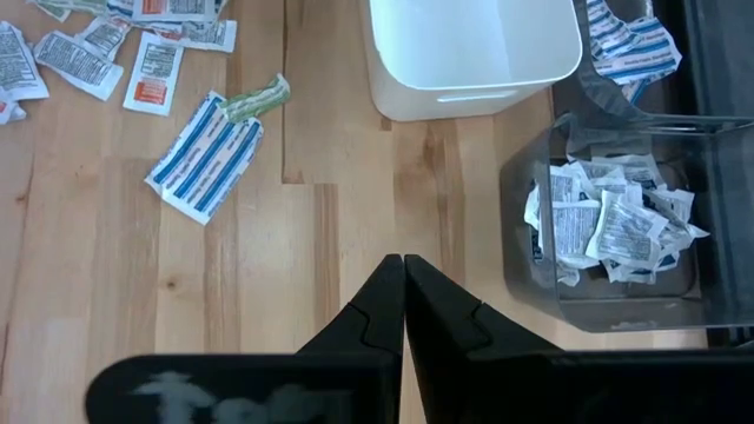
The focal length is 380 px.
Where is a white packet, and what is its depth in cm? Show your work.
Pixel: (150, 93)
Edge pixels: (145, 112), (163, 42)
Size in the image = sqrt((163 - 145)^2 + (112 - 42)^2) = 72 px
Physical size ≈ 5.7 cm
Depth = focal length * physical size / size in the image = 380 * 5.7 / 72 = 30.1 cm
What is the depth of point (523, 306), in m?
0.310
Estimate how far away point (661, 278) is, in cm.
32.4
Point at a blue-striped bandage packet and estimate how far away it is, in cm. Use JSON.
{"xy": [650, 63], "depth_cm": 32.4}
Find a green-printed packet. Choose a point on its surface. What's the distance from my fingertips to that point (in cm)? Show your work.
Where the fingertips would meet: pixel (412, 275), depth ≈ 10.9 cm
Green-printed packet: pixel (250, 105), depth ≈ 29.8 cm
Ahead = object depth - fingertip depth = 29.8 - 10.9 = 18.9 cm
Right of the fingertips ≈ -10.8 cm
Down from the fingertips ≈ -10.0 cm
Distance = sqrt(ahead^2 + right^2 + down^2) = sqrt(18.9^2 + (-10.8)^2 + (-10.0)^2) = 24.0 cm
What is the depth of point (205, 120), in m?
0.293
